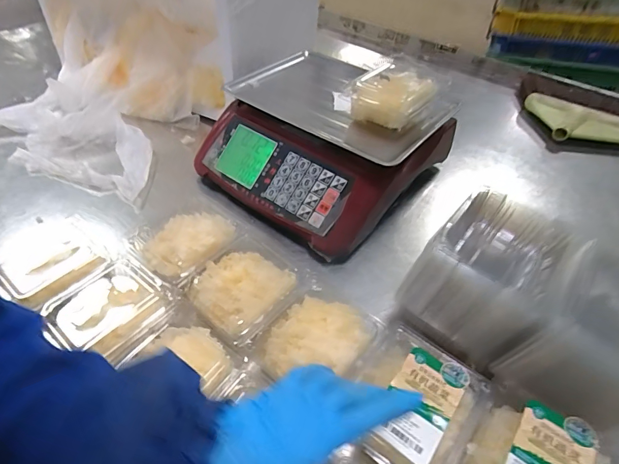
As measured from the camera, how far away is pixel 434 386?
1.324 ft

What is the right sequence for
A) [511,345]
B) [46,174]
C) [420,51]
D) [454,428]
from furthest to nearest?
[420,51]
[46,174]
[511,345]
[454,428]

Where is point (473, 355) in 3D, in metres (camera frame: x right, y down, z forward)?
(0.179, 0.136, 0.454)

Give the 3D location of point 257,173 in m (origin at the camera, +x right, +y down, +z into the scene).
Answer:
(-0.083, -0.092, 0.616)

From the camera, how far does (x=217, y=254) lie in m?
0.501

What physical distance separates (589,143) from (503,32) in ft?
3.888

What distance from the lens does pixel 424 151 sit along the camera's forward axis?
2.035 ft

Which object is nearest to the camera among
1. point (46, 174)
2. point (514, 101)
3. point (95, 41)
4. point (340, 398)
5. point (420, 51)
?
point (340, 398)

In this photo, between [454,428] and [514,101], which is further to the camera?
[514,101]

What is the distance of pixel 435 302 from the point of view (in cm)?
44.4

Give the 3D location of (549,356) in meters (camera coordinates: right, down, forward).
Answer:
(0.224, 0.117, 0.393)

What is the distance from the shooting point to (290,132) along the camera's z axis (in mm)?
610

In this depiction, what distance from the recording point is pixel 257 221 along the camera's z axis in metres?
0.621

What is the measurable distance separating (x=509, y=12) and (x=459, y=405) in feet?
6.248

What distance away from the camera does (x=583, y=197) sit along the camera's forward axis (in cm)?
76.0

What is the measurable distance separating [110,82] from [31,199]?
29.8 centimetres

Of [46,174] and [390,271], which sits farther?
[46,174]

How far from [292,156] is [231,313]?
0.877 feet

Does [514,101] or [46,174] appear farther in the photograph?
[514,101]

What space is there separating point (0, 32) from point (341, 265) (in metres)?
1.316

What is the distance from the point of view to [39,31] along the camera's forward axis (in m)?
1.264

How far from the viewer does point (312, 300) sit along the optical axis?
47.5cm

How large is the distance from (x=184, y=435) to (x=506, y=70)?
114.8cm
